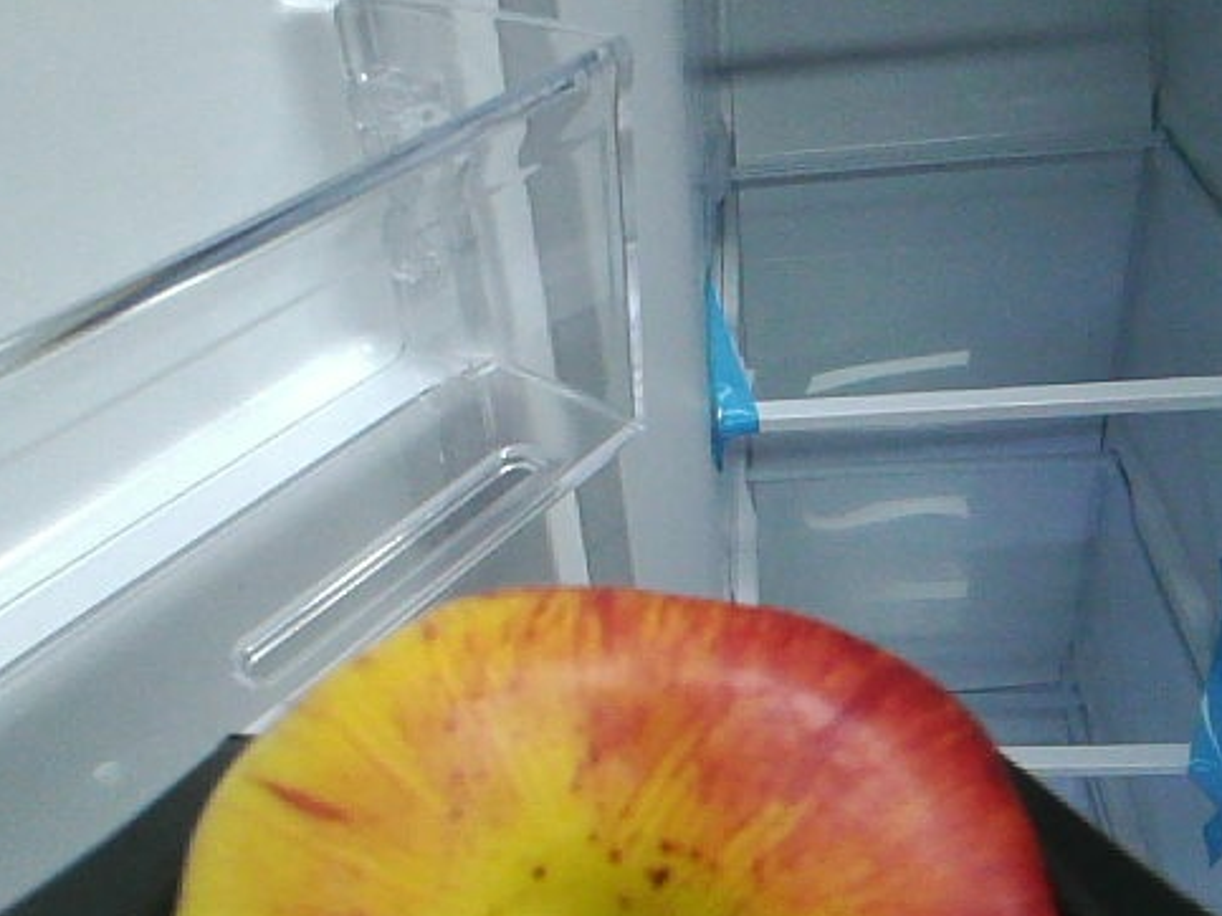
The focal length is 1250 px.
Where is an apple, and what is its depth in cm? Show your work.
Location: (603, 876)
Edges: (185, 878), (1046, 878)
Apparent size = 1046 - 185 = 861 px
Real size: about 5.8 cm
Depth = focal length * real size / apparent size = 1250 * 5.8 / 861 = 8.4 cm
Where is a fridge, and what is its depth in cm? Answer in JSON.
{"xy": [158, 229], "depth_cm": 25.4}
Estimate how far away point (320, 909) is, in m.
0.076
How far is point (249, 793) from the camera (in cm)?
8.6
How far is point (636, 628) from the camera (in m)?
0.092
